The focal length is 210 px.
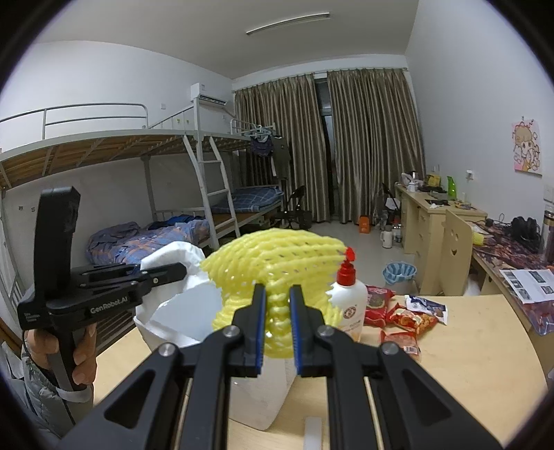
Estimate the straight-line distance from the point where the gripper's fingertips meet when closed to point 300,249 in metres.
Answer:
0.031

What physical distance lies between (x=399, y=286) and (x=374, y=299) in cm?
132.4

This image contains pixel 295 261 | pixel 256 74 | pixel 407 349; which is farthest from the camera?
pixel 256 74

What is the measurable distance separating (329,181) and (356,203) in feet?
2.054

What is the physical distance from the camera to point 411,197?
179.2cm

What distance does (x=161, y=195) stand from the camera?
247.5 cm

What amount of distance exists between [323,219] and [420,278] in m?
2.343

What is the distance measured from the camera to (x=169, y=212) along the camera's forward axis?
2.406 meters

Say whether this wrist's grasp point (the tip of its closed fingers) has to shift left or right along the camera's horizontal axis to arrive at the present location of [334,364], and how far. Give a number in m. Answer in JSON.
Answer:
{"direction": "right", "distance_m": 0.018}

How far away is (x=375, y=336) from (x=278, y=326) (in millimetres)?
331

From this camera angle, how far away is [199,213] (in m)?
2.754

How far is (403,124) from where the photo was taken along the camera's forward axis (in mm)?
2644

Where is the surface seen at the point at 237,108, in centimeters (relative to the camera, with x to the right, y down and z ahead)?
(-81.3, -256.4, 366.1)

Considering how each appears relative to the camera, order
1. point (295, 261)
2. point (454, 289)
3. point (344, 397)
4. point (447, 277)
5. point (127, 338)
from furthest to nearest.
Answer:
point (447, 277)
point (454, 289)
point (127, 338)
point (295, 261)
point (344, 397)

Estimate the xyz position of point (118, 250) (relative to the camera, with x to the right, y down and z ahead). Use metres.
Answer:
(-1.204, 0.111, 1.282)

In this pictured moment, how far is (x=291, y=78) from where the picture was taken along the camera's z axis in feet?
10.068

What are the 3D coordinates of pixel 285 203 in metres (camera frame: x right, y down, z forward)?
(0.139, -0.594, 3.825)

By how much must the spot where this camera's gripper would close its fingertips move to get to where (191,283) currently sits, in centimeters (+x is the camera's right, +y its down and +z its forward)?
(-8.7, 1.1, 6.9)

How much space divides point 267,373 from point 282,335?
0.343ft

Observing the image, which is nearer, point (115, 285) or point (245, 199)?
point (115, 285)

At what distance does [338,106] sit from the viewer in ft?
9.733

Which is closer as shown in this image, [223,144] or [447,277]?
[447,277]

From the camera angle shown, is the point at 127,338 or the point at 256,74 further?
the point at 256,74

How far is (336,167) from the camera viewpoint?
10.982ft

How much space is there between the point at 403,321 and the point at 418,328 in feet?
0.115

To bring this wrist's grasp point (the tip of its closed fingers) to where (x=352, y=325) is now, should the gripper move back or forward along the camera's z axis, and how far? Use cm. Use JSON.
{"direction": "forward", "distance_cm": 16.7}

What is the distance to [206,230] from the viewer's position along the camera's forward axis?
1.905 m
